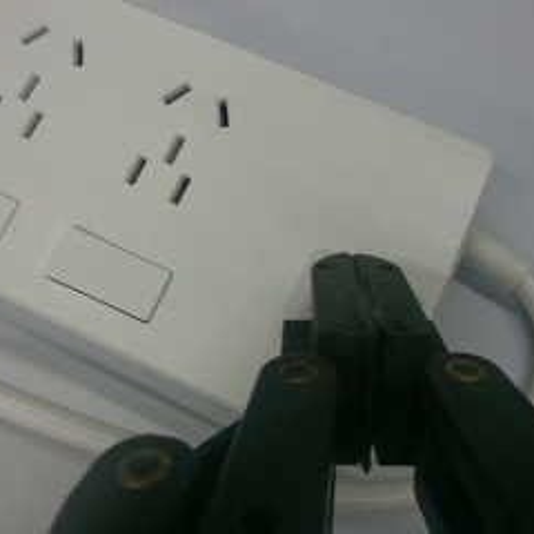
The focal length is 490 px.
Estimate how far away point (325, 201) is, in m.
0.120
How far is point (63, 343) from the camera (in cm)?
13.8
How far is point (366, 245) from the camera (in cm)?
11.8
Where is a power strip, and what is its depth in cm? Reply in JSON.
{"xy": [103, 172], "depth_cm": 12.3}
